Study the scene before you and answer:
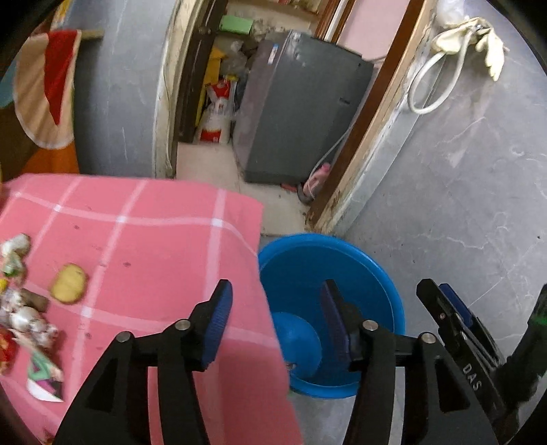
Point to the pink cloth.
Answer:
[154, 246]

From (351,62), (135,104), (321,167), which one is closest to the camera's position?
(135,104)

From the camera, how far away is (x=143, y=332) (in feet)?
0.371

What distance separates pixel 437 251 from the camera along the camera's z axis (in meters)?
0.516

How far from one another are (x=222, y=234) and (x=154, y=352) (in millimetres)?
133

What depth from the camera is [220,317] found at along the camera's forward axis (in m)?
0.092

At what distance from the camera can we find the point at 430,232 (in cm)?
54.8

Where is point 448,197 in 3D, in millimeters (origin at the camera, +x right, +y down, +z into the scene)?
(542, -103, 483)

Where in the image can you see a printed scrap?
(42,378)

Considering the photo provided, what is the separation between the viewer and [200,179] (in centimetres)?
105.3

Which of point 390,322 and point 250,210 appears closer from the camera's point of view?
point 250,210

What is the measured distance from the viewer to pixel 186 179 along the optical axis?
1.019 metres

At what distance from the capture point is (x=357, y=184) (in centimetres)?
78.6

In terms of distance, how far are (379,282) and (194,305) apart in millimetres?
317

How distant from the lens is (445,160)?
1.582 feet

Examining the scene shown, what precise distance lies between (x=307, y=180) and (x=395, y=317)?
3.272ft

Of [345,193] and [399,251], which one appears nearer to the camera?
[399,251]

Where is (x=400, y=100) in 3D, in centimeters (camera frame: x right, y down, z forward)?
(43.3, -45.0, 52.3)

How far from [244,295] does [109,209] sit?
175 mm
